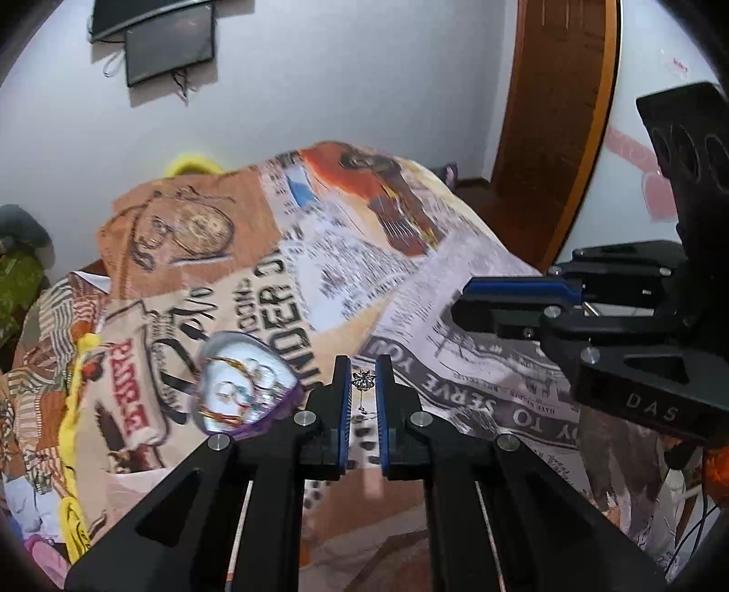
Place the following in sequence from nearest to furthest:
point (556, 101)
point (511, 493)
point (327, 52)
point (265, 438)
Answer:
point (511, 493) < point (265, 438) < point (327, 52) < point (556, 101)

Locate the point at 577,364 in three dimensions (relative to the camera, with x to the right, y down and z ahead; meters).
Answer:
(0.066, 0.021, 0.067)

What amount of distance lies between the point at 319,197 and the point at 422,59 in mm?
1350

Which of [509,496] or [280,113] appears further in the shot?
[280,113]

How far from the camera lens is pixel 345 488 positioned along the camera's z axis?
0.505ft

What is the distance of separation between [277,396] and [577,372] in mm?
210

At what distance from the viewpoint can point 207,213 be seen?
1.606ft

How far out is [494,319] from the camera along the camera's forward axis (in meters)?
0.110

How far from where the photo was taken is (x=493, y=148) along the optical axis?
1829 mm

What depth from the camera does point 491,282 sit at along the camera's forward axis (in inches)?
4.95

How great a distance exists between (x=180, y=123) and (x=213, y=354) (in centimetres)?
123.5

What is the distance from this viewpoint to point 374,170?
629 mm

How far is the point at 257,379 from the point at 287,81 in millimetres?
1343

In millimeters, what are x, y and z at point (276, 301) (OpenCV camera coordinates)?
(-100, 7, 308)

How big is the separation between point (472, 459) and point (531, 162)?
7.017 feet

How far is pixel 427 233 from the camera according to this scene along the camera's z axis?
45.5cm

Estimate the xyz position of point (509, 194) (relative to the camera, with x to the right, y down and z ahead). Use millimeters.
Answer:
(1121, -781, 1866)

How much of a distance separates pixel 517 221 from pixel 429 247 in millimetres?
1767

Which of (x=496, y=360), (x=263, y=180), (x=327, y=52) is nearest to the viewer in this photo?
(x=496, y=360)

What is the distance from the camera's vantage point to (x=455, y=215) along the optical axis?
52.4cm

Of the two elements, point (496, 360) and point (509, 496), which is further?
point (496, 360)

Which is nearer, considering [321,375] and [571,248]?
[321,375]

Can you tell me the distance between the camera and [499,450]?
0.204ft
